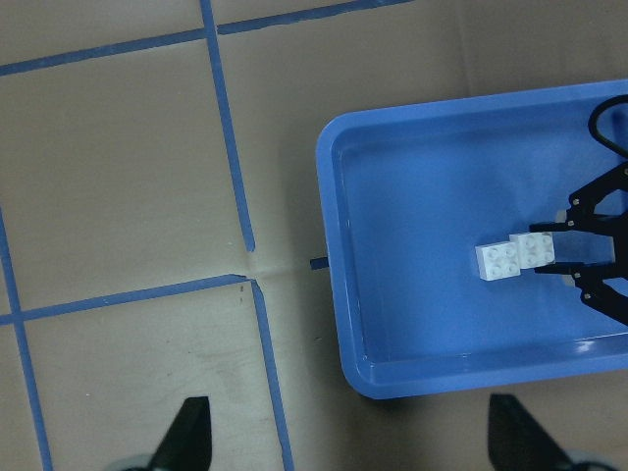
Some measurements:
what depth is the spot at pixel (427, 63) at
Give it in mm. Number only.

441

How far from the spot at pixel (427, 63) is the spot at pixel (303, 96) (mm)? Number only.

124

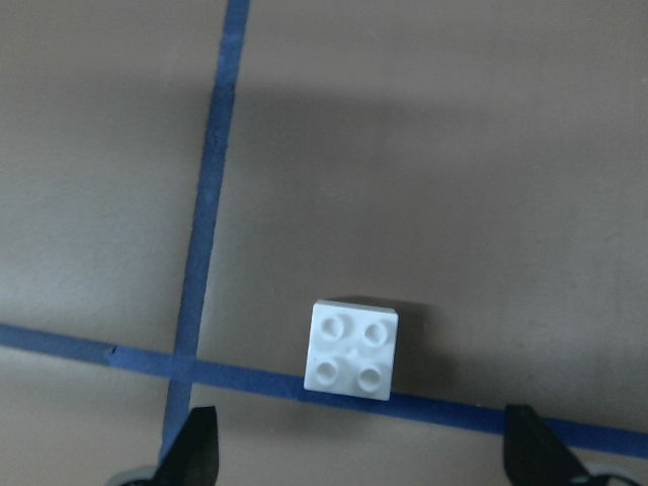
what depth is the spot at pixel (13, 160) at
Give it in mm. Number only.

187

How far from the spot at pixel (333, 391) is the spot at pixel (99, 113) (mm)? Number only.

141

